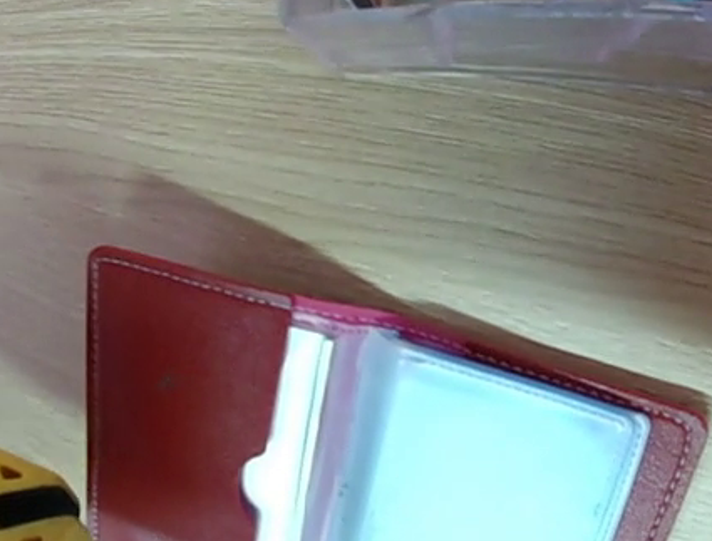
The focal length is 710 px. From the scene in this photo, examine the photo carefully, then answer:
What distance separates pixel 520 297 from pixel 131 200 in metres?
0.12

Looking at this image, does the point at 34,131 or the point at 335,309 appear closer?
the point at 335,309

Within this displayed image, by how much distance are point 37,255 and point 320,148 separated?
0.12 meters

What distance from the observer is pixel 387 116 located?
0.16 meters

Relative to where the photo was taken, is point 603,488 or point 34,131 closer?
point 603,488

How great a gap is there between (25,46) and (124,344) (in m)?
0.12

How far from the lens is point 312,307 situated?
0.17m

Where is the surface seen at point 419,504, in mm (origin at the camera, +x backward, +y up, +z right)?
(-158, -54, 15)

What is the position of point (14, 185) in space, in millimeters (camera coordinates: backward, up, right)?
(-232, 31, -123)

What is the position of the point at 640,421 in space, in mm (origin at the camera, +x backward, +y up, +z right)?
(-134, -31, 59)

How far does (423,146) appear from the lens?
0.16 meters

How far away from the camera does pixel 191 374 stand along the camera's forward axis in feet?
0.58

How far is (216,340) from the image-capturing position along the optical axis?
0.17m

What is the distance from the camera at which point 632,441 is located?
0.13 meters

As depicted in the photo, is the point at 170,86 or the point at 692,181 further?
the point at 170,86

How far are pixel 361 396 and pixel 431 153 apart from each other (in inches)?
2.26

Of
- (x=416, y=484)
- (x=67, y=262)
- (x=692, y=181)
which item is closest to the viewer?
(x=692, y=181)

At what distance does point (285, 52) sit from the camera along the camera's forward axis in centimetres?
17.1

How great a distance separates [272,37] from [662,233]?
0.11m

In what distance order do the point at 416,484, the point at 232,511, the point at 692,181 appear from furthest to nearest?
1. the point at 232,511
2. the point at 416,484
3. the point at 692,181

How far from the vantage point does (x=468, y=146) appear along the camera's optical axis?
0.15 meters

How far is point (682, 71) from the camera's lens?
0.13 m

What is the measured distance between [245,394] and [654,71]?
12.2 centimetres
